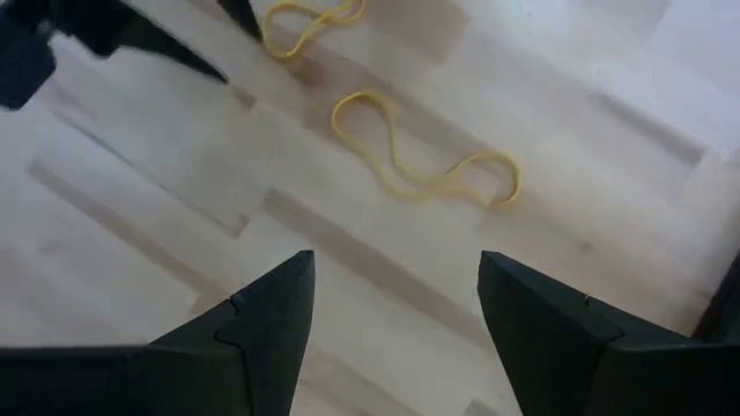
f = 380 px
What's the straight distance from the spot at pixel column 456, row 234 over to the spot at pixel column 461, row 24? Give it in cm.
About 14.7 cm.

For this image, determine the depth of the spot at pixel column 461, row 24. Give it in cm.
About 26.3 cm.

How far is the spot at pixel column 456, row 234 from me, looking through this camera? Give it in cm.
About 24.7 cm.

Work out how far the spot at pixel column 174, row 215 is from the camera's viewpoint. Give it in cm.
About 25.4 cm.

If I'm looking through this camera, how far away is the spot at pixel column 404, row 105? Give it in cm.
About 25.8 cm.

